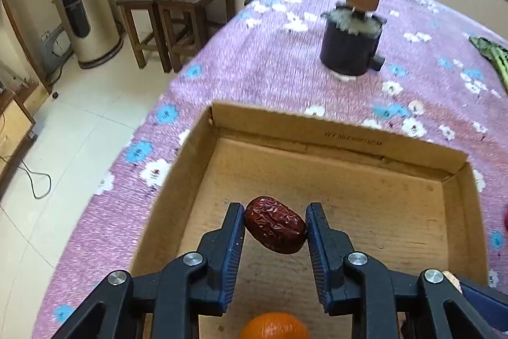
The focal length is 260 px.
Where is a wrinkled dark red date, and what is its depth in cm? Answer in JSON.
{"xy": [274, 225], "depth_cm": 10.8}
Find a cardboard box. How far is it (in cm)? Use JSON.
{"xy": [403, 197], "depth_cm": 17.6}
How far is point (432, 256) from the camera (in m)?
0.15
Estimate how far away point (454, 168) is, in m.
0.17
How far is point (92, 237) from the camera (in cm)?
13.8
